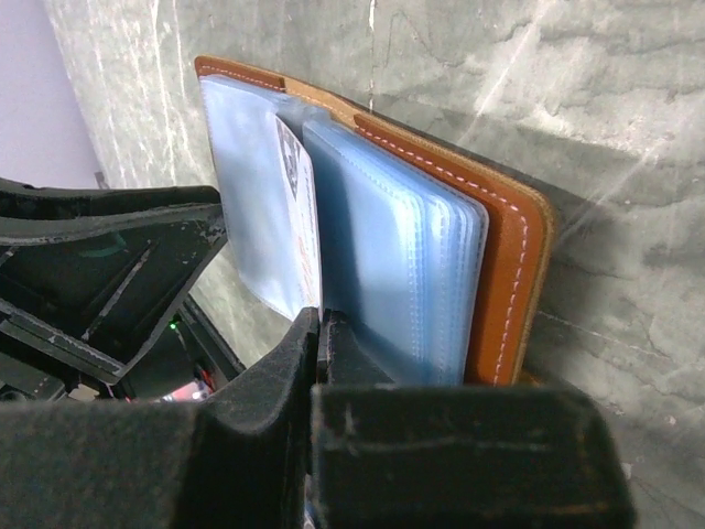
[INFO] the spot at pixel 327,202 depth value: 12.9 centimeters
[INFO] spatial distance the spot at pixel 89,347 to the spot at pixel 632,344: 18.3 centimeters
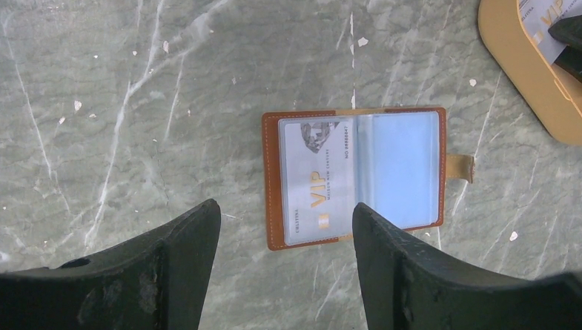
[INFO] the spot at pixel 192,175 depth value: 22.8 centimeters
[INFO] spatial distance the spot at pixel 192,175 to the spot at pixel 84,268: 16.2 centimeters
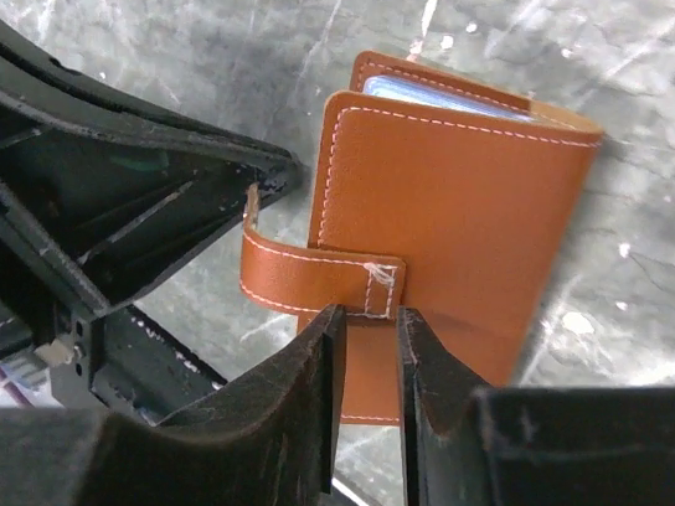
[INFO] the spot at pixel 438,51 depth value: 16.3 centimeters
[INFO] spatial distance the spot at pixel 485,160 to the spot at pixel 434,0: 5.7 centimeters
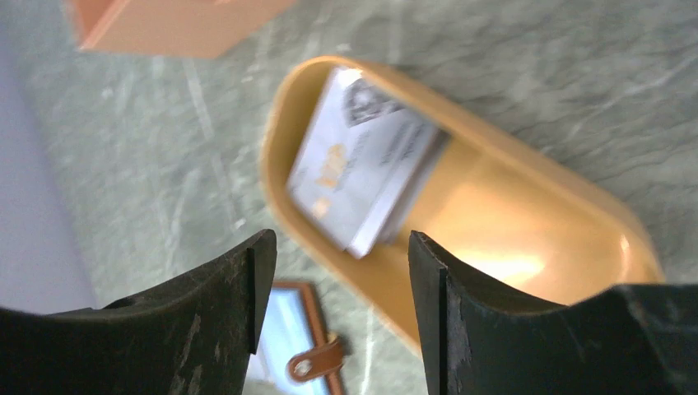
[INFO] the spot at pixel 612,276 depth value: 14.9 centimeters
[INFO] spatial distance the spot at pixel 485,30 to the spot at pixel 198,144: 26.1 centimeters
